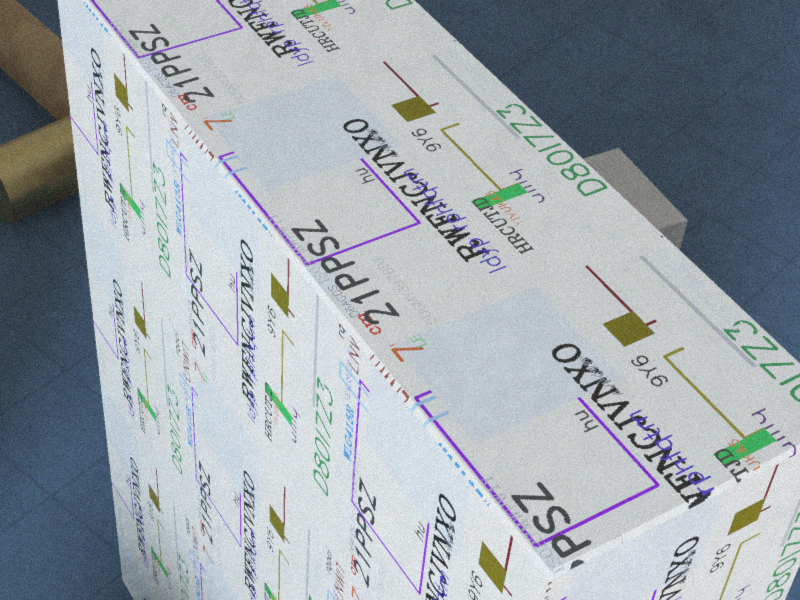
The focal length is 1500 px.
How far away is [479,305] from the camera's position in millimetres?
235

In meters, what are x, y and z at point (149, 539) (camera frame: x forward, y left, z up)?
(0.395, 0.066, -0.063)

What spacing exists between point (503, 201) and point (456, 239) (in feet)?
0.04

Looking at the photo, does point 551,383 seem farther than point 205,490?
No

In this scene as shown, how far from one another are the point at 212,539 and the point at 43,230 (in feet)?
0.79

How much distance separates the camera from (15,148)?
541 mm

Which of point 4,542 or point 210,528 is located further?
point 4,542

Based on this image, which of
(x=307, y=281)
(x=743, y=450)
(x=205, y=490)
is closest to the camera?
(x=743, y=450)

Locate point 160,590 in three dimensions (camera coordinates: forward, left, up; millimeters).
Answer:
(404, 65, -78)

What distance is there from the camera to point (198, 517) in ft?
1.13

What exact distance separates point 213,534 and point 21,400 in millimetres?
175

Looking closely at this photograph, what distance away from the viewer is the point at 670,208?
52.2 cm

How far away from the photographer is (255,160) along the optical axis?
0.26 m

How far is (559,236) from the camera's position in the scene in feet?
0.81

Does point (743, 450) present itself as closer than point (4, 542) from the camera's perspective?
Yes

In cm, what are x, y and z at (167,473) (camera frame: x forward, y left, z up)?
(35.5, 5.5, -4.1)

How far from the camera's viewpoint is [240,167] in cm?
25.5

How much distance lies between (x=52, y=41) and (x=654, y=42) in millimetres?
260

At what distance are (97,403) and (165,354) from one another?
179 mm

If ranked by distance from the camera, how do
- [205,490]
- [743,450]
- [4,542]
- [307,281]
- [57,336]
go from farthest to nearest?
[57,336], [4,542], [205,490], [307,281], [743,450]

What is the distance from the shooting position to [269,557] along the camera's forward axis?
306mm

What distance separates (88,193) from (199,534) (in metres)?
0.08

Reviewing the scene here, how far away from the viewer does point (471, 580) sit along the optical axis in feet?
0.73
